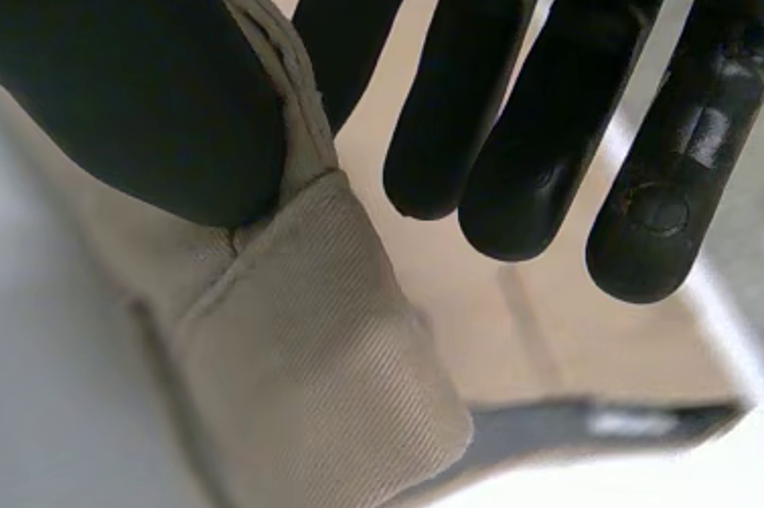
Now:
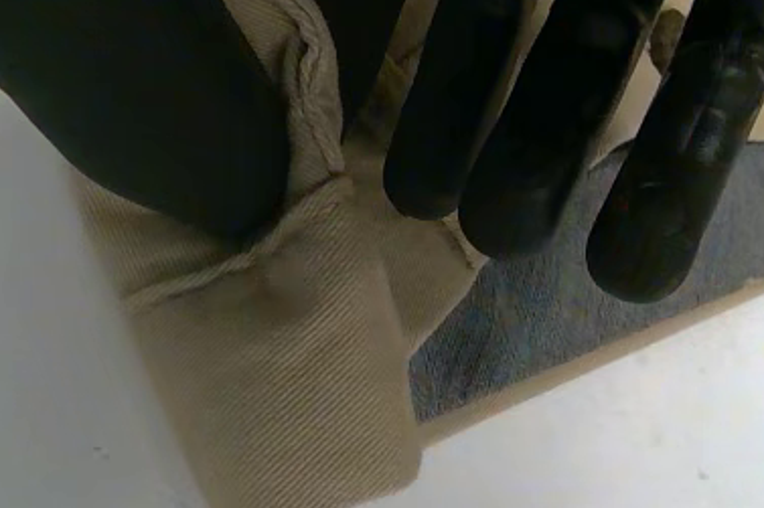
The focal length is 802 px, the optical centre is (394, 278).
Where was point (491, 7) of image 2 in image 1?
moved
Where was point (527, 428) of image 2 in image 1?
out of view
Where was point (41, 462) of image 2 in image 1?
out of view
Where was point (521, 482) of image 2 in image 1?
out of view
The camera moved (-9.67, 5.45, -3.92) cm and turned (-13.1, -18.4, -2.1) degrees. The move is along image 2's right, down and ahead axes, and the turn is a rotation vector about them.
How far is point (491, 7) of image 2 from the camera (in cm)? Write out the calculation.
Same point in image 1: it moved, so can't triangulate
Depth by eye ≈ 13.1 cm
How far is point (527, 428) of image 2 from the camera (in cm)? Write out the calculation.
Same point in image 1: out of view, so can't triangulate
Depth by eye ≈ 15.8 cm
